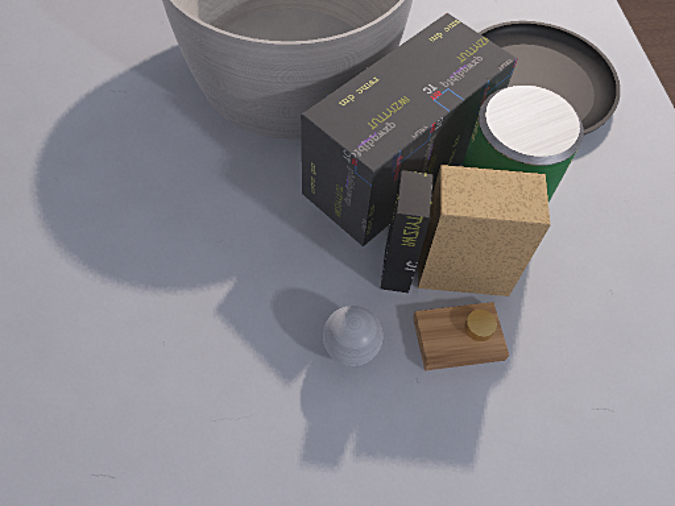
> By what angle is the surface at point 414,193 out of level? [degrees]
0
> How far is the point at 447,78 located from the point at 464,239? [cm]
13
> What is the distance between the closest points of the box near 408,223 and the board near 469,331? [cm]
2
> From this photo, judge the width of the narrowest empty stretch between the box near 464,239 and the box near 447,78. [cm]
3
